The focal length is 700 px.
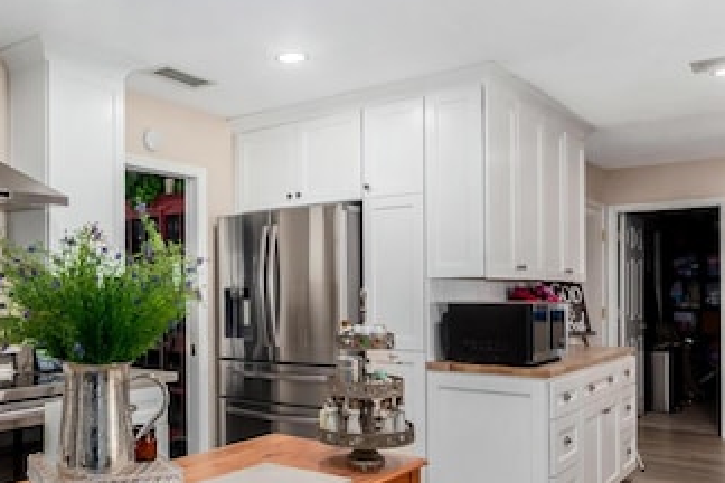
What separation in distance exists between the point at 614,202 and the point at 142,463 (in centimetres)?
646

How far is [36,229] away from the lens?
313 centimetres

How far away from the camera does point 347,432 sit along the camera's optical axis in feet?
6.76

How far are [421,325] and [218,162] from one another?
68.2 inches

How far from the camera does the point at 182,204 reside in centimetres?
441

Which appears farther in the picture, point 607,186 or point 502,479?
point 607,186

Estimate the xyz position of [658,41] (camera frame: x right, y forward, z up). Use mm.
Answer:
(1369, 3683, 939)

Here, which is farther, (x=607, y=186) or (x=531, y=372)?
(x=607, y=186)

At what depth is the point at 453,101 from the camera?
13.1 feet

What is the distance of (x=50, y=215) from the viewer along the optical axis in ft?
10.3

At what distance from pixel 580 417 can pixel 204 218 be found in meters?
2.48

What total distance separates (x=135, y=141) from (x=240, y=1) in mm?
1404

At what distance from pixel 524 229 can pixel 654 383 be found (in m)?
4.41

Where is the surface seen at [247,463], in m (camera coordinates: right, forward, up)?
(-0.35, 2.05, -0.68)

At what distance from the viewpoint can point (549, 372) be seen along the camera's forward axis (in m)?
3.65

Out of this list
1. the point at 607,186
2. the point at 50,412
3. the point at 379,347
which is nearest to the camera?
the point at 379,347

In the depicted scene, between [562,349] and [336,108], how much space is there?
1.96m

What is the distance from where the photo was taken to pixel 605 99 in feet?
15.5

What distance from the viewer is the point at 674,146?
6.25m

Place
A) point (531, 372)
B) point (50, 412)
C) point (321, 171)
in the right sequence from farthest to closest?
point (321, 171) → point (531, 372) → point (50, 412)

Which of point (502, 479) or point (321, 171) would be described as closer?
point (502, 479)

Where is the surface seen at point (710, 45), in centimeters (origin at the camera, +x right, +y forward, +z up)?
(164, 379, 93)

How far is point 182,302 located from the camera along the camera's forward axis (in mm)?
1426
